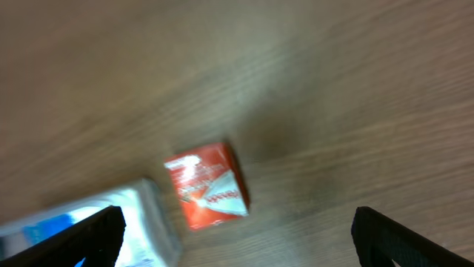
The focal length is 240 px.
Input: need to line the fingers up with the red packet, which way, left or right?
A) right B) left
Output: B
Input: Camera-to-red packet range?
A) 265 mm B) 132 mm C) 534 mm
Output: A
